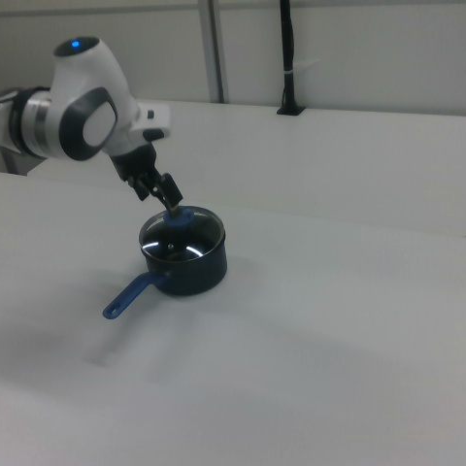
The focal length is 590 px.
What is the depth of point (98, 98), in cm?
84.1
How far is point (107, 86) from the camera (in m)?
0.865
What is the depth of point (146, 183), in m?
1.022
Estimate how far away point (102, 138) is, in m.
0.855
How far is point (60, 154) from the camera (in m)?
0.843
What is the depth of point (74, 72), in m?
0.831
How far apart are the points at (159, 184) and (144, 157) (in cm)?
5.2
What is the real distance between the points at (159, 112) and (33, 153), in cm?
21.0
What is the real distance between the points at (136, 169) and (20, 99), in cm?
21.6
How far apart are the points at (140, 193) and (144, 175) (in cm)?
11.0
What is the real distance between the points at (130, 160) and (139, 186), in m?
0.139
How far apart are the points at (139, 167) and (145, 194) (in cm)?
14.5
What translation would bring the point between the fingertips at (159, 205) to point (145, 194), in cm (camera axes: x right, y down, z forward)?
-3.0, -2.1, 2.3
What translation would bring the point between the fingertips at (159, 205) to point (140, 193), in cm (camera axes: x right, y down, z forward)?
-3.8, -2.3, 1.3
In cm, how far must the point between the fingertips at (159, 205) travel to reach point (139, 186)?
5.2
